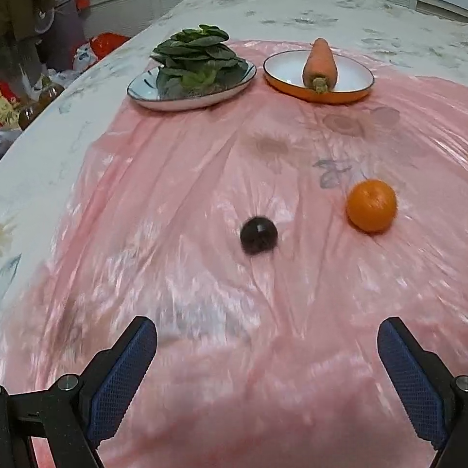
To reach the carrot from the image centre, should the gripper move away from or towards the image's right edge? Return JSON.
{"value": "towards"}
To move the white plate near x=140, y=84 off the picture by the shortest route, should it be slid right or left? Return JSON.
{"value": "left"}
